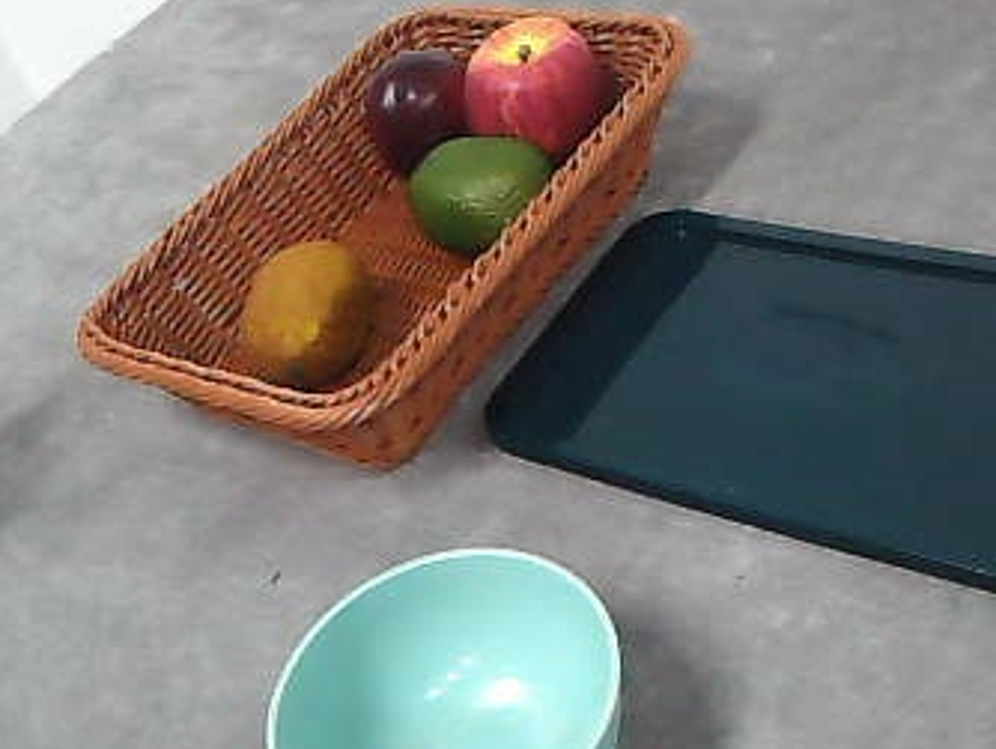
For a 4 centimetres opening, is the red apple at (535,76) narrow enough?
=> no
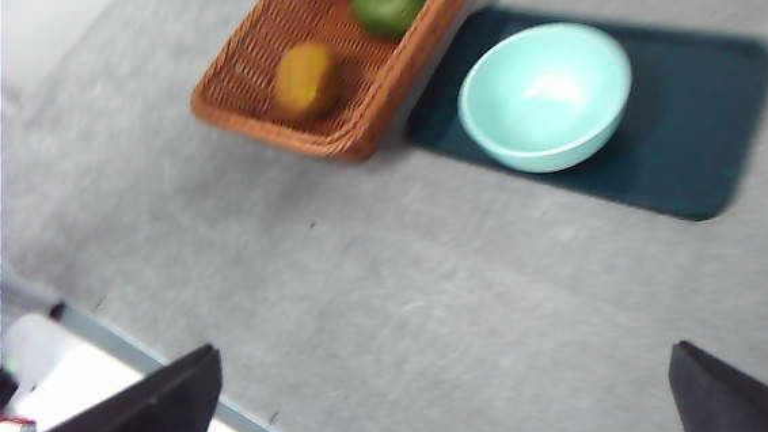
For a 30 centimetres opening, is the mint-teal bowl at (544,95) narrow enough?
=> yes
